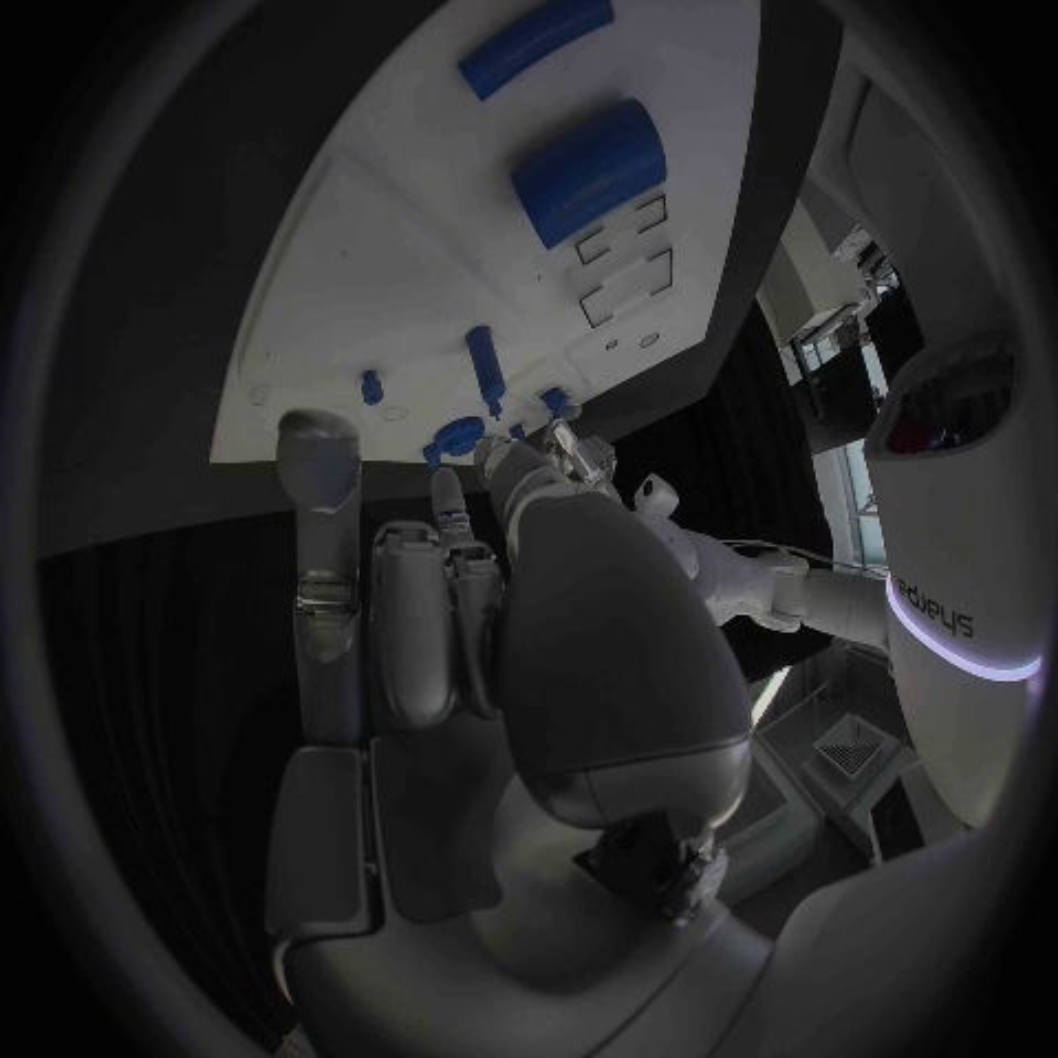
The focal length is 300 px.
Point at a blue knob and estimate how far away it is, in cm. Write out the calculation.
Pixel: (459, 439)
Opposite edges: (424, 455), (483, 425)
Size in pixels = sqrt((483 - 424)^2 + (455 - 425)^2) = 66 px
Real size: about 7.7 cm
Depth = focal length * real size / size in pixels = 300 * 7.7 / 66 = 35.0 cm
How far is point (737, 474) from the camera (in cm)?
120.7
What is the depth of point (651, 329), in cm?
25.2
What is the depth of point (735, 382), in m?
1.15
